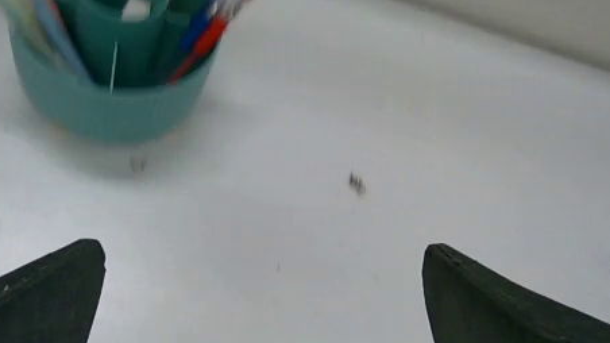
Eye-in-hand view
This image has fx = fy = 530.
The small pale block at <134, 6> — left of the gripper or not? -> Yes
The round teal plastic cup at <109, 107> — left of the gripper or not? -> Yes
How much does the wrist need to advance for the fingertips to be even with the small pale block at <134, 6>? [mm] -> Approx. 278 millimetres
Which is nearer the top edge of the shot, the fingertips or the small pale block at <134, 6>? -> The small pale block at <134, 6>
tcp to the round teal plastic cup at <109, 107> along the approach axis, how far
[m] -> Approx. 0.18 metres
